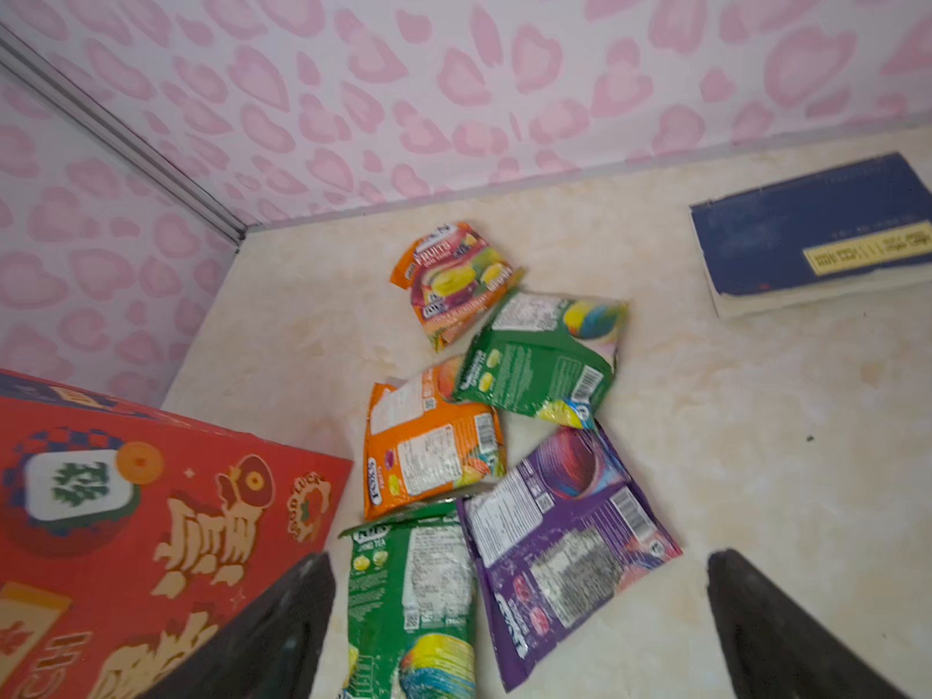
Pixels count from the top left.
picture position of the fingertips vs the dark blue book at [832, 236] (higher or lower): Lower
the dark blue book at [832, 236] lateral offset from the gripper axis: Right 29 cm
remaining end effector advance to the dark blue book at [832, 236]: 29 cm
